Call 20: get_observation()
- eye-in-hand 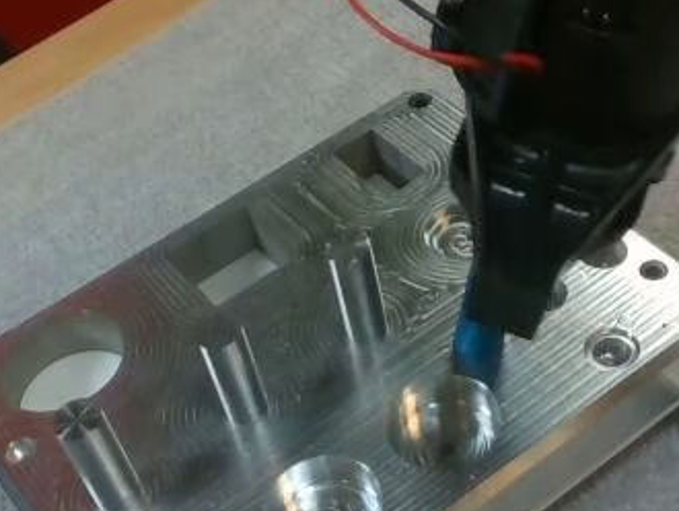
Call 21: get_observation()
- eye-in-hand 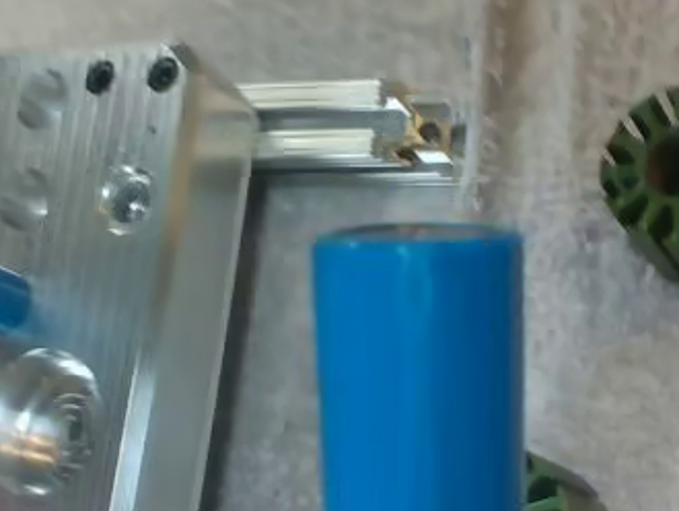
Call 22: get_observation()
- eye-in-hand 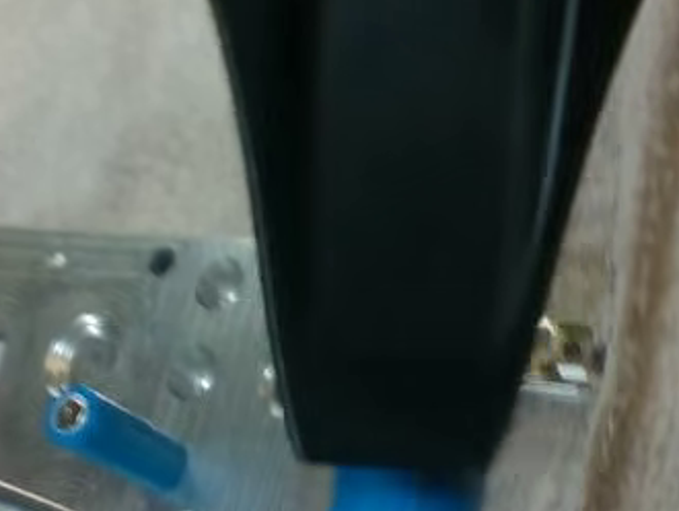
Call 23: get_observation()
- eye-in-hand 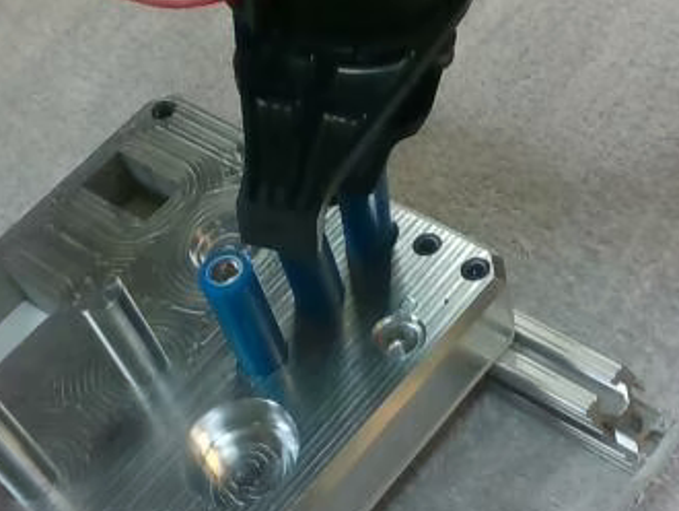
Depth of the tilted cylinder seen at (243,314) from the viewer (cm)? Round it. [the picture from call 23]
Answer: The depth is 40 cm.
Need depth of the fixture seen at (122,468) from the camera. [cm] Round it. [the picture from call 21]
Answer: 33 cm, roughly.
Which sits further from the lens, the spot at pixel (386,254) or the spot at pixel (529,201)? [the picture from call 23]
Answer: The spot at pixel (529,201) is the more distant one.
